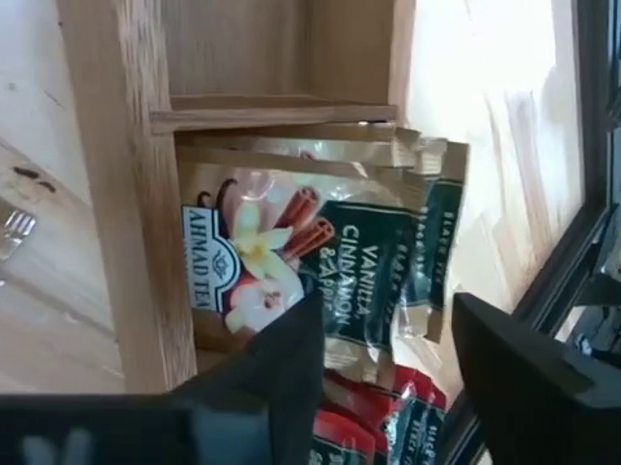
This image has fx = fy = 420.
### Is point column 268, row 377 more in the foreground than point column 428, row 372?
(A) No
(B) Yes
B

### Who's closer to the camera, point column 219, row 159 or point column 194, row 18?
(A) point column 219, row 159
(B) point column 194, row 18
A

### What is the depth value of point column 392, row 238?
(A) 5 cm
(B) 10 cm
B

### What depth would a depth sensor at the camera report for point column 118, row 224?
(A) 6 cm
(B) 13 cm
B

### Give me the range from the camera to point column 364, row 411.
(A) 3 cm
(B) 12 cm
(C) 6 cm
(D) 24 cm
B

